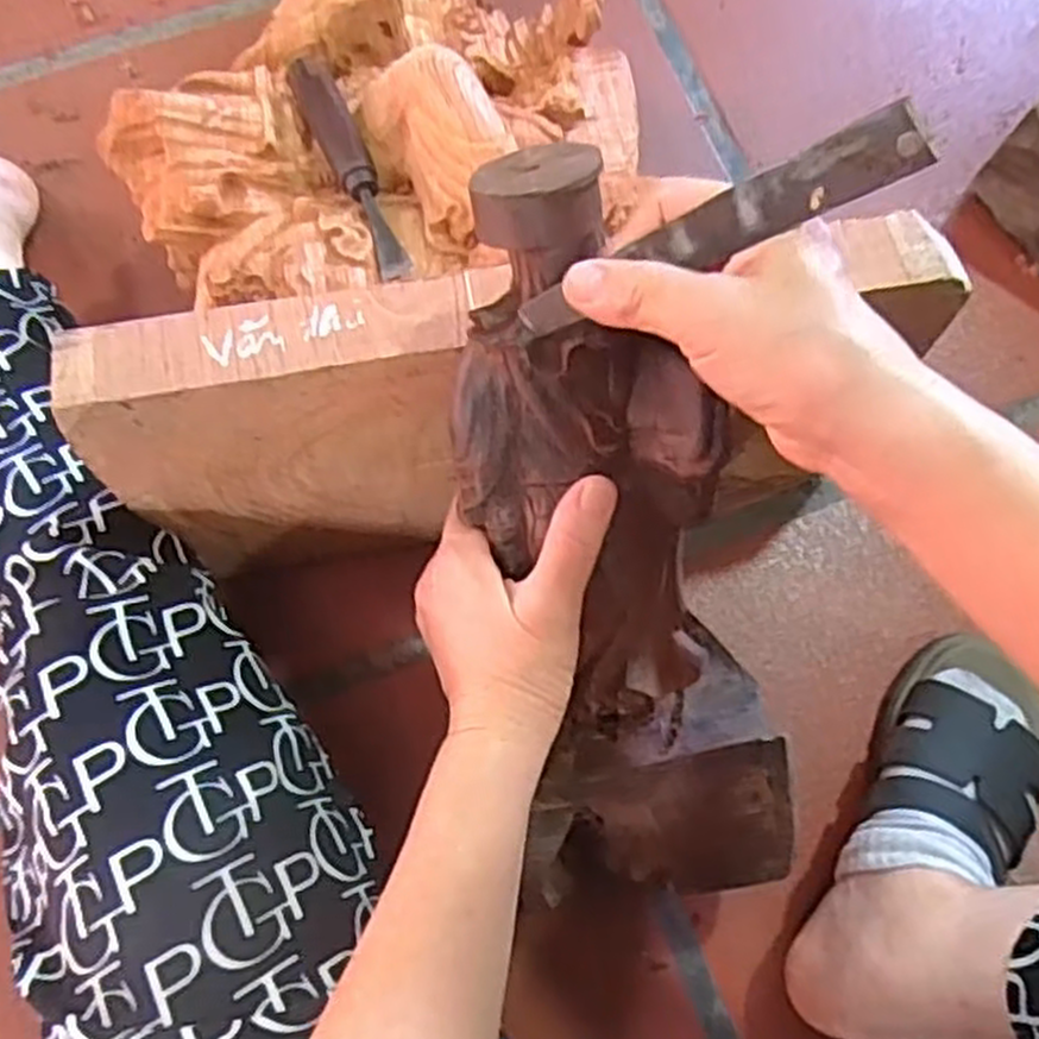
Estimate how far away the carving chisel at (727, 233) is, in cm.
30.5
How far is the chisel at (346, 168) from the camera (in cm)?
50.9
